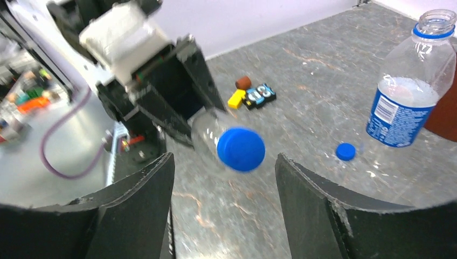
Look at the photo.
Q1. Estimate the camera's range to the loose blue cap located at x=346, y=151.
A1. ~39.0cm

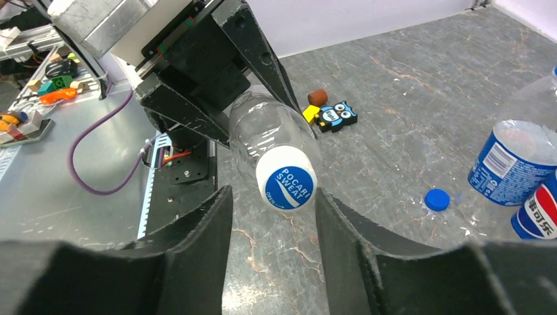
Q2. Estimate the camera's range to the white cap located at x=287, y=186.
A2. ~13.9cm

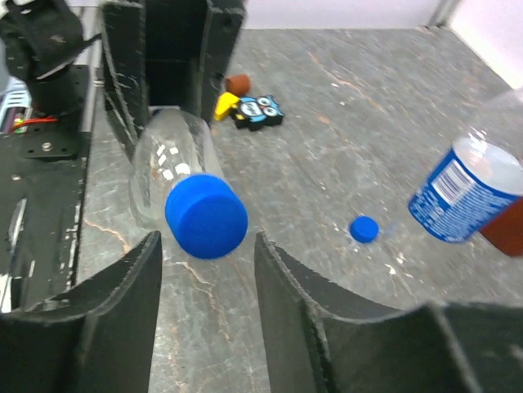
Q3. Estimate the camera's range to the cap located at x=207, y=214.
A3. ~13.3cm

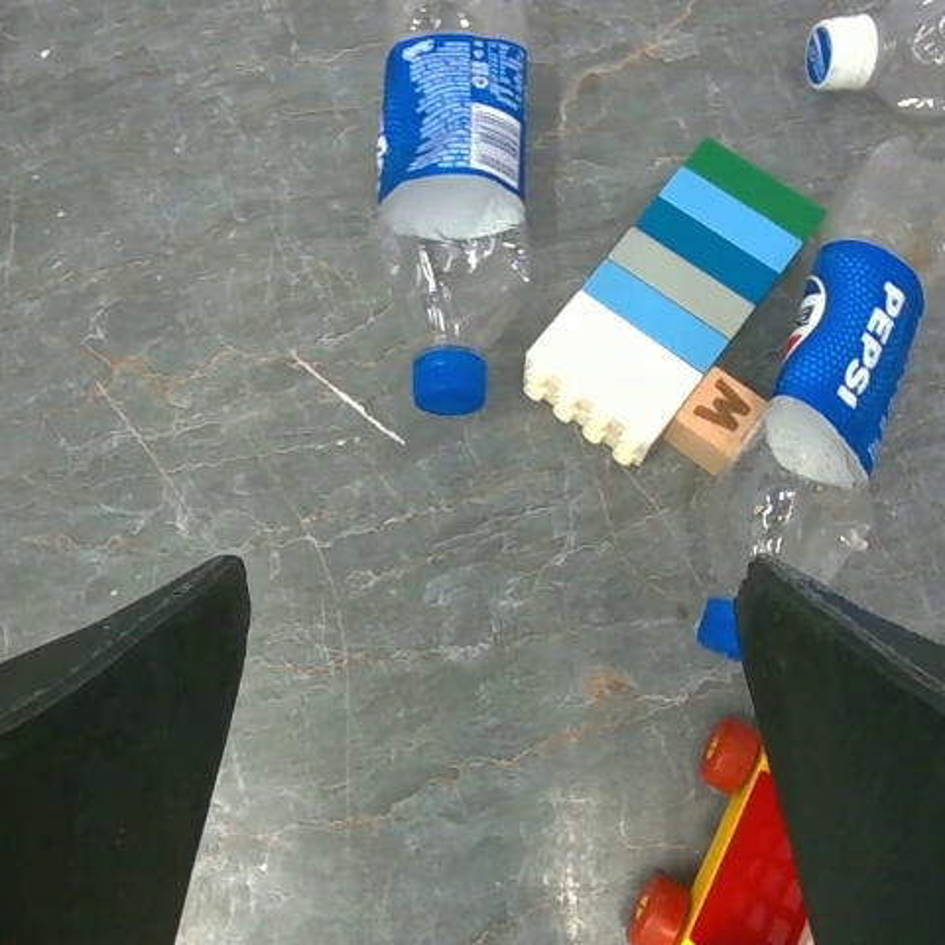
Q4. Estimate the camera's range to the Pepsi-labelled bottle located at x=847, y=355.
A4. ~32.0cm

